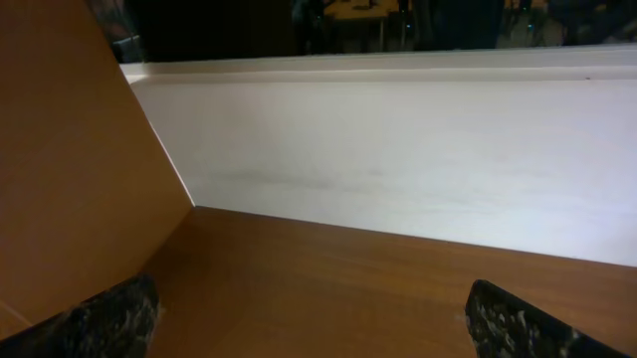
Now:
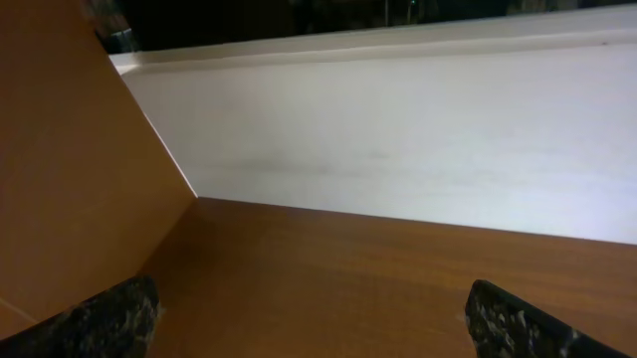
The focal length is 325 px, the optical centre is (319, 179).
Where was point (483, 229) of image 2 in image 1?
[474, 246]
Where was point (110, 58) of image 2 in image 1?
[121, 67]
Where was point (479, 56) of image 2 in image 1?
[473, 83]
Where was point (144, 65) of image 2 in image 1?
[154, 75]
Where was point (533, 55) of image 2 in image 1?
[523, 85]
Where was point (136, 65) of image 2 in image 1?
[146, 75]
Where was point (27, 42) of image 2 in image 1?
[44, 50]
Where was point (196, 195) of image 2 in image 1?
[194, 204]
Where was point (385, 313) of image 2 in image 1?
[378, 326]
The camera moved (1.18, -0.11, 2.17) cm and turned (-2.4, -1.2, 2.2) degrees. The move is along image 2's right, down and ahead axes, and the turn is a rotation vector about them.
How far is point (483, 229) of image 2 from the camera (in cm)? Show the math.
In image 1: (474, 246)
Lens distortion: small
With the camera's turn undone = (474, 246) rotated by (2.4, 1.2, -2.2) degrees = (483, 226)
Shift in y = 226 − 229 = -3 px, too small to triangulate
Estimated depth ≈ 65.6 cm
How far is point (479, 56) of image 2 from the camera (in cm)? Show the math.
In image 1: (473, 83)
Lens distortion: small
With the camera's turn undone = (473, 83) rotated by (2.4, 1.2, -2.2) degrees = (479, 61)
Shift in y = 61 − 56 = 5 px, too small to triangulate
Estimated depth ≈ 44.7 cm
